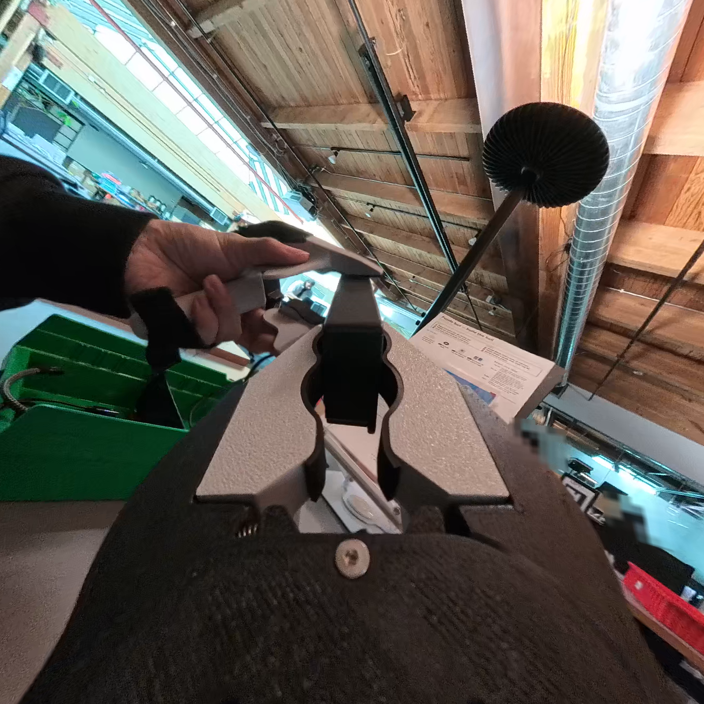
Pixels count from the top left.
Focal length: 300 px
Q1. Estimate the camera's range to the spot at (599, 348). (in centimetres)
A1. 465.1 centimetres

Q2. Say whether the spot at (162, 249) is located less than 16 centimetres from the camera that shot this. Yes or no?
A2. no

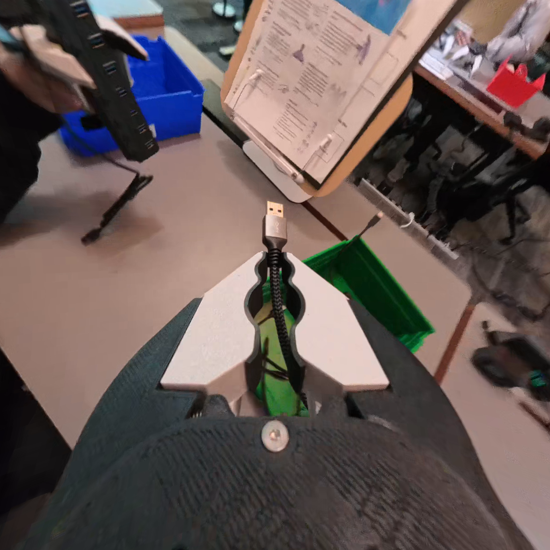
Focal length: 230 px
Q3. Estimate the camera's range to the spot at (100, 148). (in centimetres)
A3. 48.6 centimetres

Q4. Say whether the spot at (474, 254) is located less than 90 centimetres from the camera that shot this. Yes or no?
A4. no

